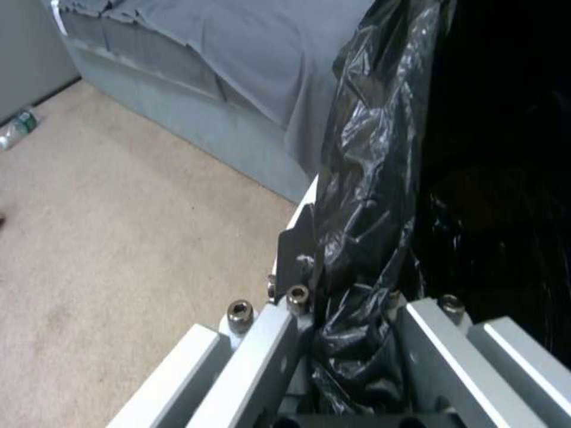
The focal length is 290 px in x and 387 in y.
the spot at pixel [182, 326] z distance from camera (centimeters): 54.7
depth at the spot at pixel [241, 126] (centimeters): 64.5
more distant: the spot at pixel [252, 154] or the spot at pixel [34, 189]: spot at pixel [34, 189]
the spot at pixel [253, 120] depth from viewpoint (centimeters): 60.1
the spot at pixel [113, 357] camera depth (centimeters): 53.8
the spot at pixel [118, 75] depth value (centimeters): 102.0
